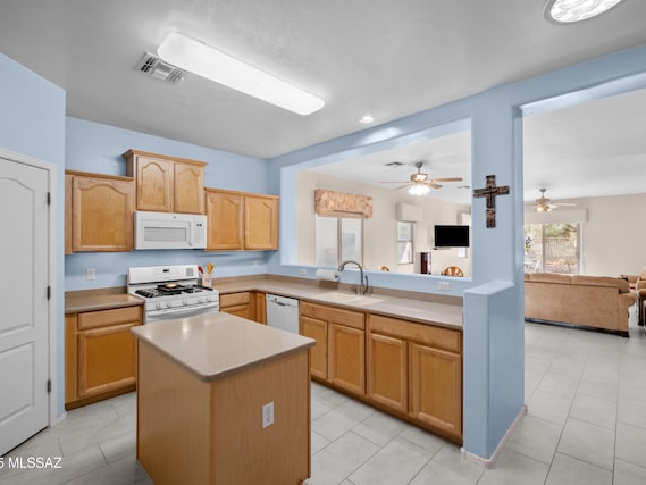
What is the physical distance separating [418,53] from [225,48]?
1.22m

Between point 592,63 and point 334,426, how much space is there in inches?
121

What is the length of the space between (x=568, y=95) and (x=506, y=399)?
2.17 meters

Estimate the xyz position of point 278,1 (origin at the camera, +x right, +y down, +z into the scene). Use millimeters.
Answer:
(-222, -1215, 1692)

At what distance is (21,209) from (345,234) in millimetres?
4692

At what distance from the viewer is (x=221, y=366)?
1451mm

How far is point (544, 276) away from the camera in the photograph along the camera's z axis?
17.9ft

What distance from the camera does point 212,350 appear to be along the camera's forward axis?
1.66 meters

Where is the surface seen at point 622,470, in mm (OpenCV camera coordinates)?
(1819, 1383, 2015)

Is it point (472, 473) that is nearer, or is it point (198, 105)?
point (472, 473)

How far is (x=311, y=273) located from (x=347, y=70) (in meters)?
2.48

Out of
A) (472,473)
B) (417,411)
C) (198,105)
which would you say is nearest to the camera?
(472,473)

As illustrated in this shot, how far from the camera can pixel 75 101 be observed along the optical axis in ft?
9.38

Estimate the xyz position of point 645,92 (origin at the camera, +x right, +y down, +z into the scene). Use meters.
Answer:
(2.68, -1.25, 2.76)

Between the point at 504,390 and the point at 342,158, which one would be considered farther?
the point at 342,158

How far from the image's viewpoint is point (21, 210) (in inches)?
90.8

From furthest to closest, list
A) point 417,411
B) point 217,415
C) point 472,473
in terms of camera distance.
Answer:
point 417,411 → point 472,473 → point 217,415

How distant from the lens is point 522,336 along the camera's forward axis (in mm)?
2652

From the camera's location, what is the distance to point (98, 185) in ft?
10.2

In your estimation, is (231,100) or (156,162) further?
(156,162)

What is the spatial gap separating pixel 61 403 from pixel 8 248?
4.23 ft

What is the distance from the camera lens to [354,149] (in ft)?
12.0

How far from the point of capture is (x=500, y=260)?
2.52m
